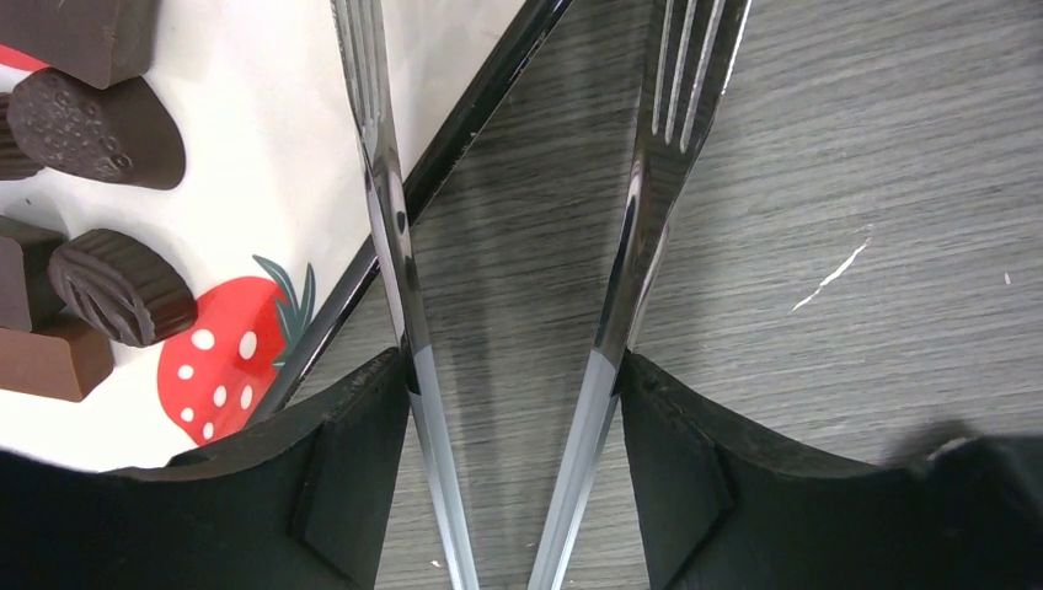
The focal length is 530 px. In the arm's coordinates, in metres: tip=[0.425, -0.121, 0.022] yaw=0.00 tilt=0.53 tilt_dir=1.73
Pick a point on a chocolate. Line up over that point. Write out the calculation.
Chocolate: at (117, 283)
Spot straight below the gripper: (514, 353)
Error right in the image ≈ -0.103 m
Error up in the image ≈ 0.024 m
Image right, in the arm's axes = (cos(yaw), sin(yaw)) = (cos(0.00), sin(0.00)) = (1.000, 0.000)
Image up, in the arm's axes = (-sin(yaw), cos(yaw)) = (0.000, 1.000)
Move = error right × image right + error up × image up = -0.103 × (1.000, 0.000) + 0.024 × (0.000, 1.000) = (-0.103, 0.024) m
Goal = tip + move = (0.425, -0.121) + (-0.103, 0.024) = (0.322, -0.097) m
Distance to move = √((-0.103)² + 0.024²) = 0.106 m
Lined up already (within 0.02 m)? 0.106 ≥ 0.02, so no
